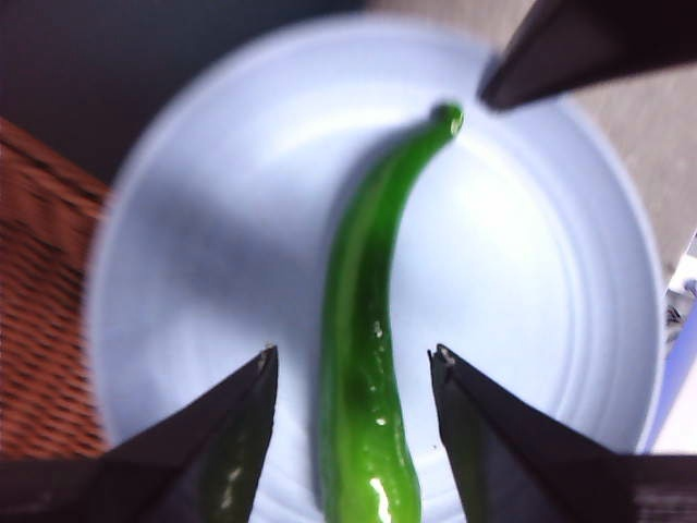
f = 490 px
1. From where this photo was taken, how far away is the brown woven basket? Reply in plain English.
Measured from the camera, the brown woven basket is 21.0 cm away.
